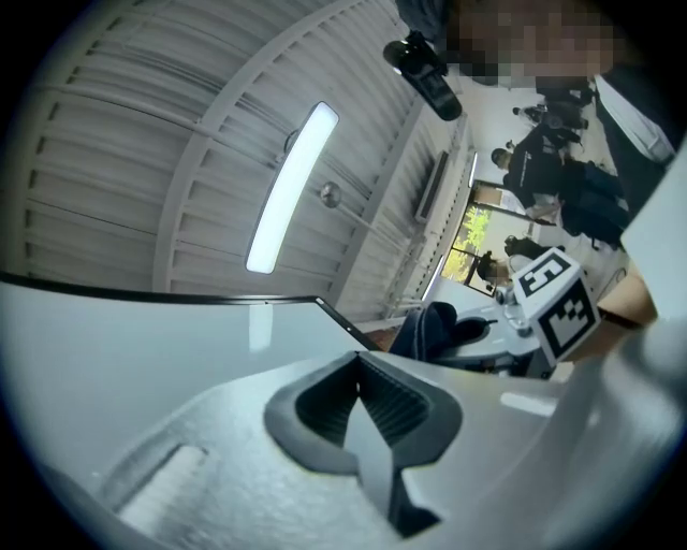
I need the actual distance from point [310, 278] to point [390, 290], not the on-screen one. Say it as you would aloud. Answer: Five feet
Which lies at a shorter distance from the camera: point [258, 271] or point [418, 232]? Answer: Point [258, 271]
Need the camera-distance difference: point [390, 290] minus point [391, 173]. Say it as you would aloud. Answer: Four feet
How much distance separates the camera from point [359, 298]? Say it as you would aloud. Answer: Seven feet
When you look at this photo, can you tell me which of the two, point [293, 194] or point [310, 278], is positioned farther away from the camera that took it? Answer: Point [310, 278]
